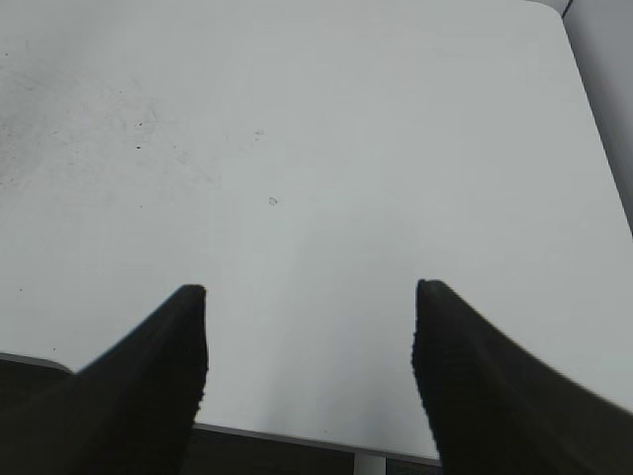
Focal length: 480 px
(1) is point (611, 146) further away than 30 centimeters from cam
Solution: yes
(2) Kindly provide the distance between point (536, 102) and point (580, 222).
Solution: 15.8 centimeters
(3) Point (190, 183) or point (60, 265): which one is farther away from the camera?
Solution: point (190, 183)
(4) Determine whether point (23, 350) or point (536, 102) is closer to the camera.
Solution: point (23, 350)
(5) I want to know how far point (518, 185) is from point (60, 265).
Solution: 38.9 centimeters
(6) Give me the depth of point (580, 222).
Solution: 42.7 centimeters
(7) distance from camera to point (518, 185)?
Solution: 44.7 centimeters
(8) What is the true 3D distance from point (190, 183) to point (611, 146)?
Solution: 43.8 centimeters
